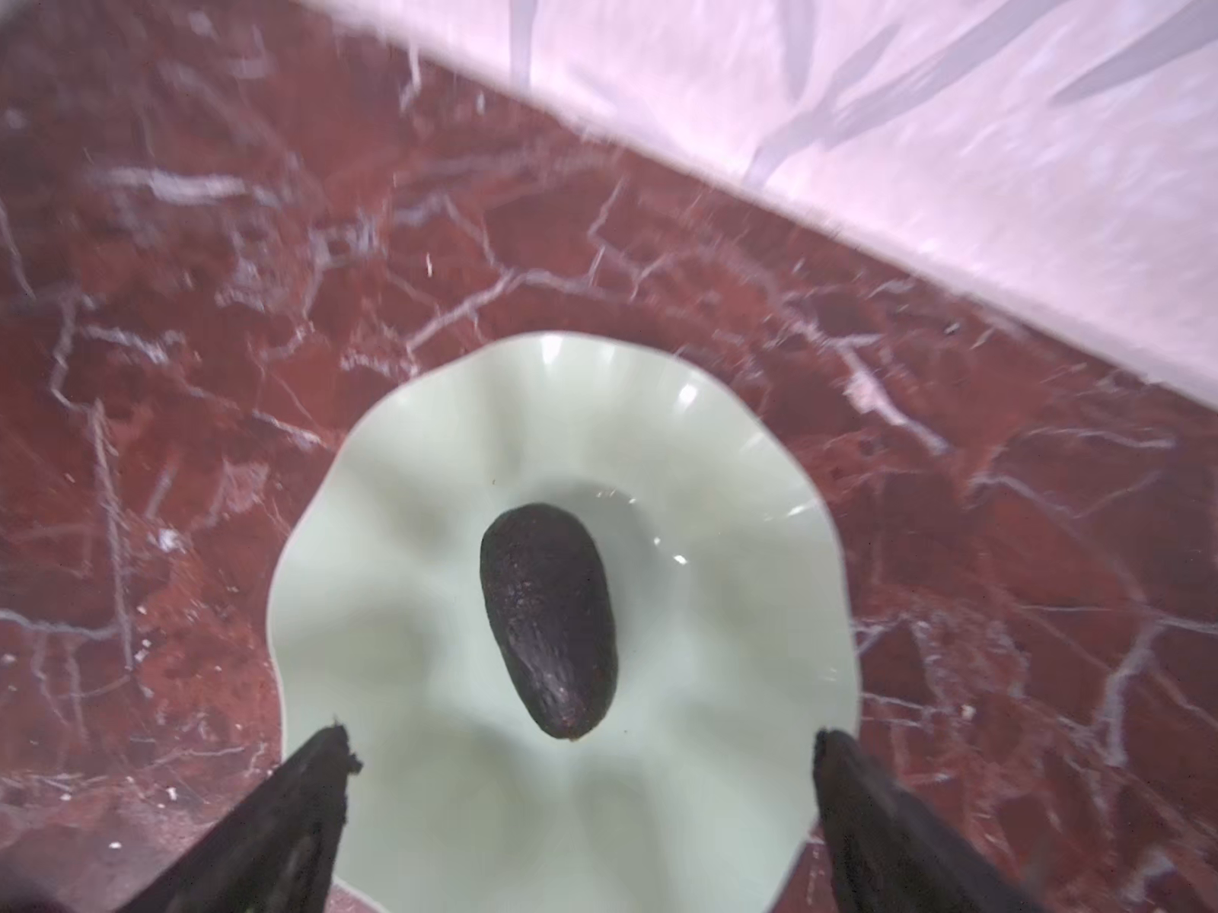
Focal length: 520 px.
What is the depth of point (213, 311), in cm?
31.1
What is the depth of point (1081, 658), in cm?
26.6
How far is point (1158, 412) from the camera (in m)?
0.319
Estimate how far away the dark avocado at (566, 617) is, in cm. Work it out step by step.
Physical span ≈ 4.9 cm
Edges: (493, 633), (610, 609)
Span in pixels = √((610 - 493)² + (633 - 609)²) = 119 px
Distance = focal length × physical span / span in pixels = 520 × 4.9 / 119 = 21.4 cm
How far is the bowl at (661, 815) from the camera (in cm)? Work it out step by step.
Physical span ≈ 22.4 cm
Edges: (268, 623), (849, 623)
Span in pixels = 849 - 268 = 581 px
Distance = focal length × physical span / span in pixels = 520 × 22.4 / 581 = 20.0 cm
